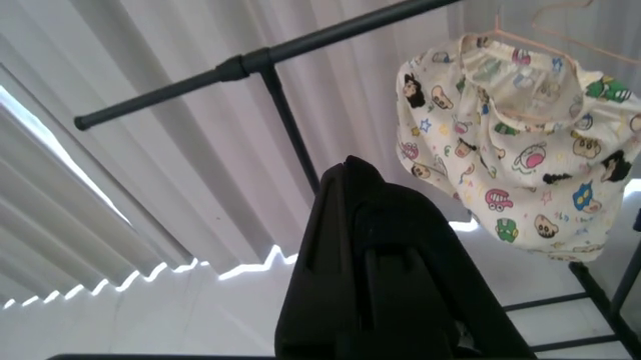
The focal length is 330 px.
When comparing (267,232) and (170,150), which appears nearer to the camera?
(170,150)

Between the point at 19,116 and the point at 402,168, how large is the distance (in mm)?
1396

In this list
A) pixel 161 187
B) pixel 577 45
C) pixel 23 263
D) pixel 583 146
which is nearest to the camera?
pixel 583 146

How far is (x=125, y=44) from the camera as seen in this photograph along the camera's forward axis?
37.74 inches

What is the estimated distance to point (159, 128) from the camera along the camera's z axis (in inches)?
44.89

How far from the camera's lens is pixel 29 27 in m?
0.925

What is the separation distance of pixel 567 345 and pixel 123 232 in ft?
5.943

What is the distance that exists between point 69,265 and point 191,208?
0.867m

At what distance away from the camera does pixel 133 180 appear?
4.296 feet

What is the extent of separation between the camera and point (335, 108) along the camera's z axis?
3.691 feet

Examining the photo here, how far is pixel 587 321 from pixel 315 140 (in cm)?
108.6

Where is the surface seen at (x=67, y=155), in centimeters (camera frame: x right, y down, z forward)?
(-95.0, -10.0, 123.0)

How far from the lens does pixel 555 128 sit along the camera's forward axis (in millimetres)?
479

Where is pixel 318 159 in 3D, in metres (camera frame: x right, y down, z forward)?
(0.008, -0.086, 1.272)

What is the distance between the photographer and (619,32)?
952mm

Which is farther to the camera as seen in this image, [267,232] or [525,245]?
[267,232]

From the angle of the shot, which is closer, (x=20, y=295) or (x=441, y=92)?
(x=441, y=92)

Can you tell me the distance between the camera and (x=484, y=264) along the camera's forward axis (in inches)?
49.66

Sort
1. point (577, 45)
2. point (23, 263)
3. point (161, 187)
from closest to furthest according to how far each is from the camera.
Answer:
point (577, 45)
point (161, 187)
point (23, 263)

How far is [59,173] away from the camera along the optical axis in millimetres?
1283

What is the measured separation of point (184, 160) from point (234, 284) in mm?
669

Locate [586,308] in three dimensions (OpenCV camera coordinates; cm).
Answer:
(89.5, 42.2, 106.6)

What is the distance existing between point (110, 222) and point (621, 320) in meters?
1.967
